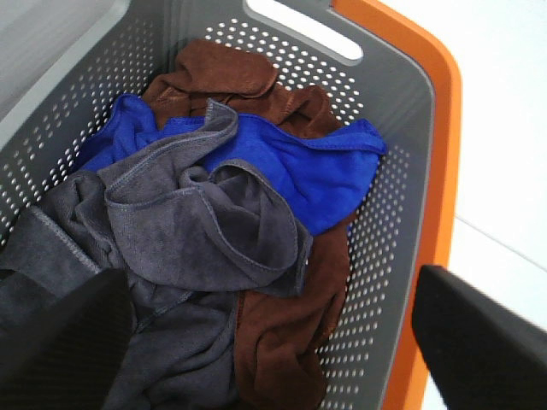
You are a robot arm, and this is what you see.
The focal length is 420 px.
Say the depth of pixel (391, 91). 38.9 cm.
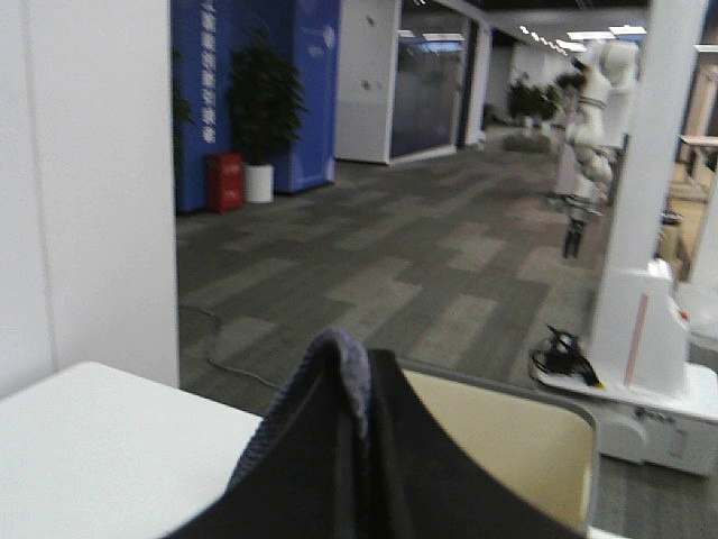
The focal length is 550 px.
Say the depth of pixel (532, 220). 517.9 cm.
